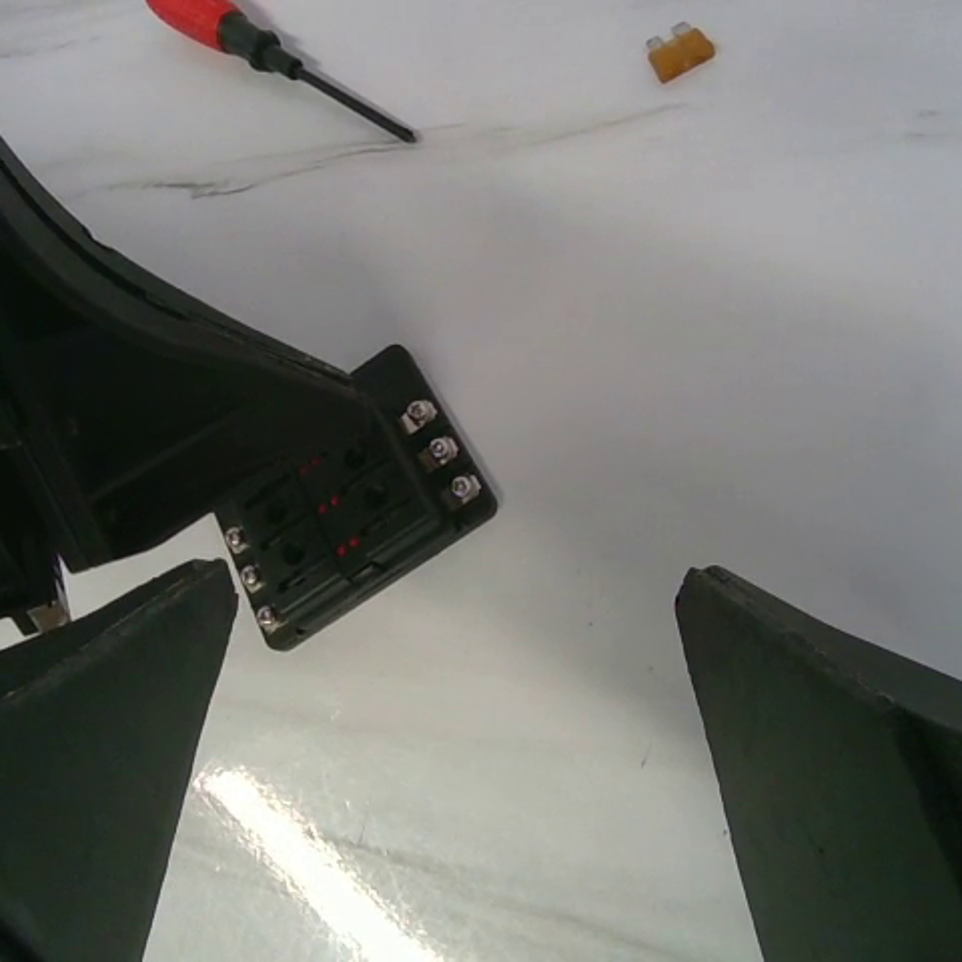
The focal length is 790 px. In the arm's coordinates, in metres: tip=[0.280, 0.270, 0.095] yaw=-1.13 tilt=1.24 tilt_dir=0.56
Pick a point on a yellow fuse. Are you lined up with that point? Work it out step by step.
Yellow fuse: at (690, 49)
Going straight down, the gripper lands at: (548, 643)
Offset right in the picture ≈ 0.057 m
Offset up in the picture ≈ 0.192 m
Picture right, in the arm's axes = (cos(yaw), sin(yaw)) = (cos(-1.13), sin(-1.13)) = (0.427, -0.904)
Picture up, in the arm's axes = (-sin(yaw), cos(yaw)) = (0.904, 0.427)
Move = offset right × picture right + offset up × picture up = 0.057 × (0.427, -0.904) + 0.192 × (0.904, 0.427) = (0.198, 0.030) m
New position = tip + move = (0.280, 0.270) + (0.198, 0.030) = (0.478, 0.300) m
Distance to move = √(0.198² + 0.030²) = 0.200 m
Lined up (within 0.02 m)? 0.200 ≥ 0.02, so no
